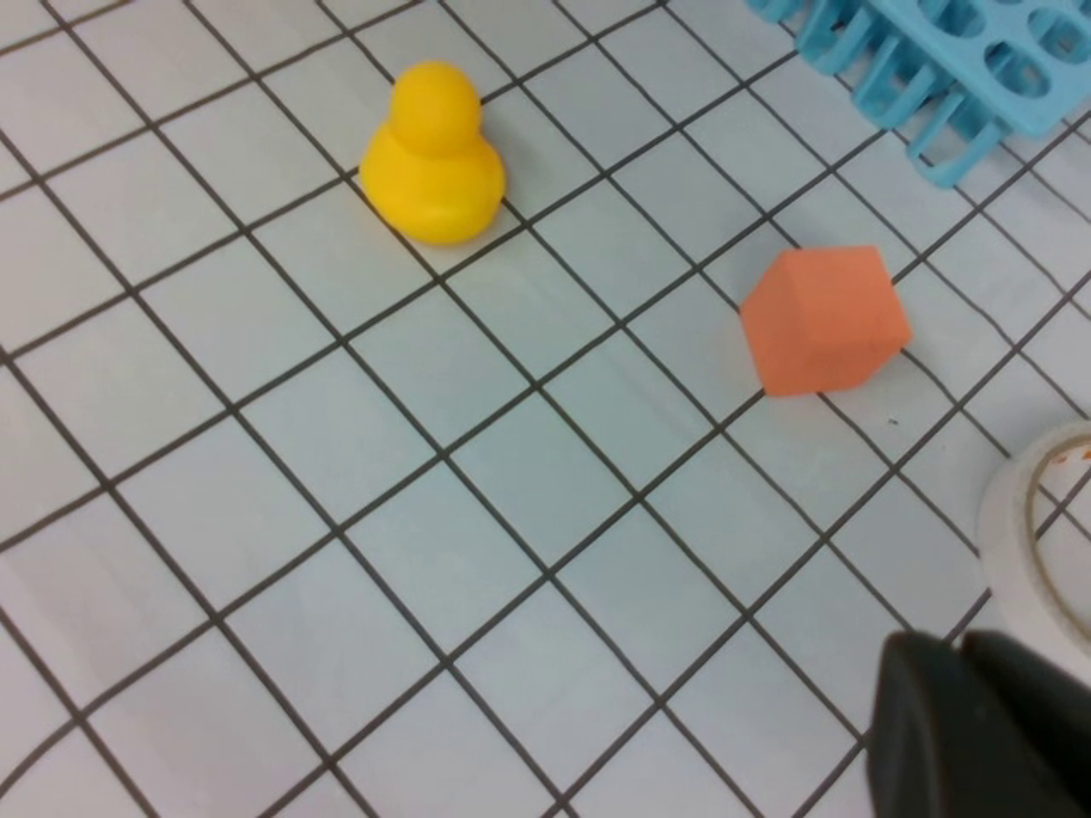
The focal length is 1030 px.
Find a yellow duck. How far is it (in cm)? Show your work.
Pixel: (430, 169)
Endpoints: (408, 234), (472, 87)
Size in the image = √((472 − 408)² + (234 − 87)²) = 160 px
Real size ≈ 5.2 cm
Distance from the camera = focal length × real size / size in the image = 1030 × 5.2 / 160 = 33.5 cm
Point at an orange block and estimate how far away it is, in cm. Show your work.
Pixel: (824, 316)
Endpoints: (748, 343), (895, 294)
Size in the image = √((895 − 748)² + (343 − 294)²) = 155 px
Real size ≈ 5.0 cm
Distance from the camera = focal length × real size / size in the image = 1030 × 5.0 / 155 = 33.2 cm
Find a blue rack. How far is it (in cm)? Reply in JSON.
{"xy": [994, 69], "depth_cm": 39.7}
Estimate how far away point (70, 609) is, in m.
0.28
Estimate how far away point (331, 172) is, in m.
0.36
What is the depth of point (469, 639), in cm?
29.9
